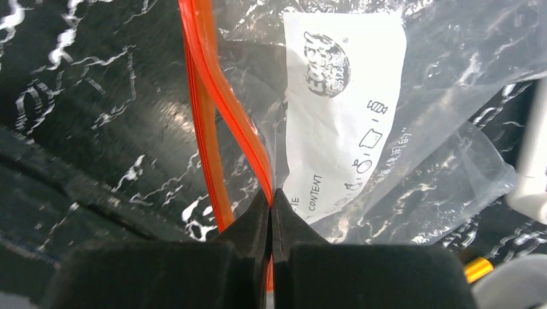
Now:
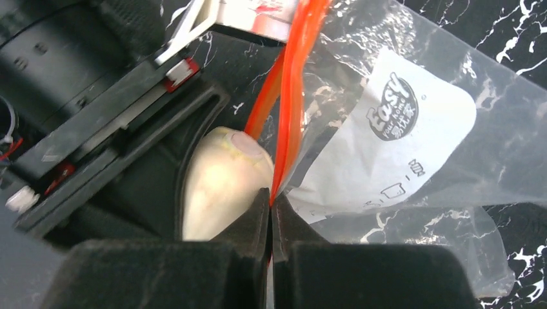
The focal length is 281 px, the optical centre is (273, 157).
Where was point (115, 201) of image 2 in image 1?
out of view
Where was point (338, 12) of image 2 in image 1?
out of view
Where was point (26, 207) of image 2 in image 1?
out of view
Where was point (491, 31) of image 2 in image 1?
out of view
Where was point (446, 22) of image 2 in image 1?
out of view
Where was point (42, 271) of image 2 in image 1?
out of view
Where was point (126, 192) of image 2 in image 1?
out of view
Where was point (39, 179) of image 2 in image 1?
out of view
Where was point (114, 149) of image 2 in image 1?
out of view
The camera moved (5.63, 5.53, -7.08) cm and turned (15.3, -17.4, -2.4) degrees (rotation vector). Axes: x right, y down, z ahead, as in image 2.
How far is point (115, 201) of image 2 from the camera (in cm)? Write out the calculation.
In image 1: out of view, so can't triangulate
Depth by eye ≈ 13.1 cm
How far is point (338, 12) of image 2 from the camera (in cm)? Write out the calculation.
In image 1: out of view, so can't triangulate
Depth by eye ≈ 29.1 cm
